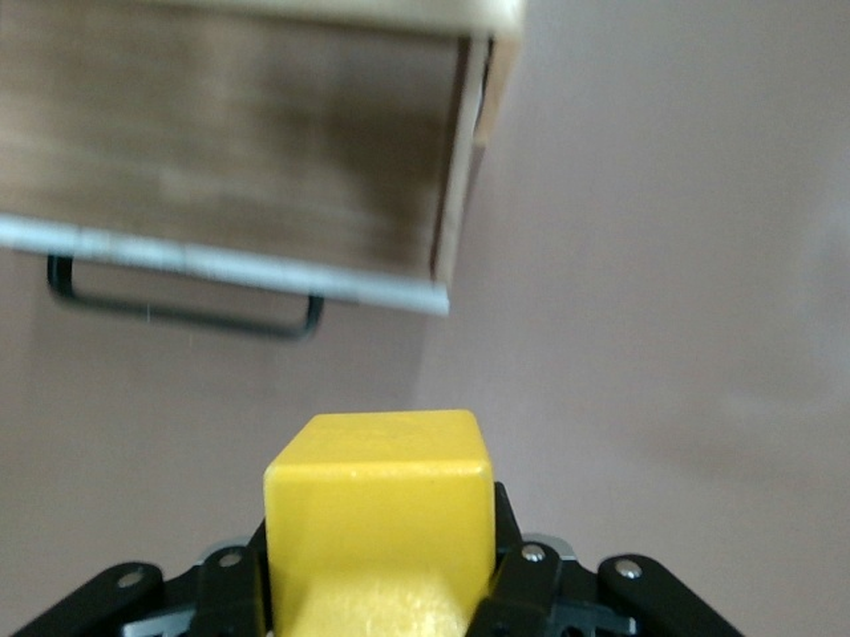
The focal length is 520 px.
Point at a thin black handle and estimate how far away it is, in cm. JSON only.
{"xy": [60, 266], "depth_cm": 44.7}
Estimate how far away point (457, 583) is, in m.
0.112
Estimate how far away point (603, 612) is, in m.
0.101
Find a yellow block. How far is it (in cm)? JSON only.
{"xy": [381, 524], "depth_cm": 11.2}
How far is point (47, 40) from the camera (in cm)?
32.3
